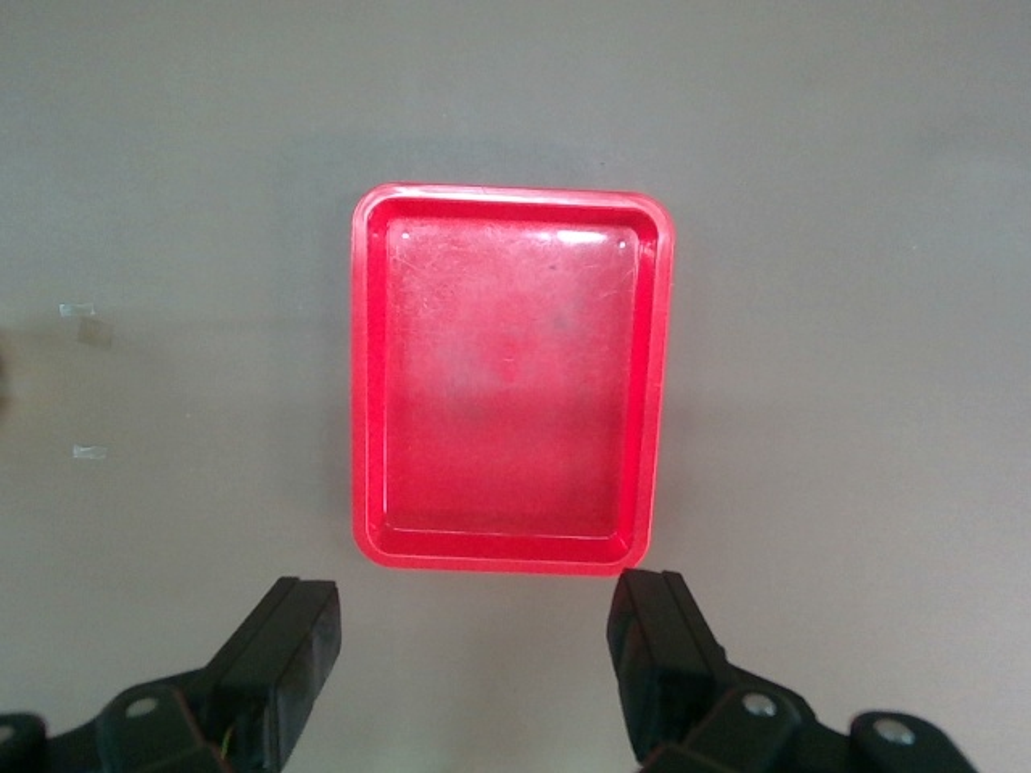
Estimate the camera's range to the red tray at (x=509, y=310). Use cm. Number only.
54.8
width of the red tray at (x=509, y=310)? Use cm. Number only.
26.2
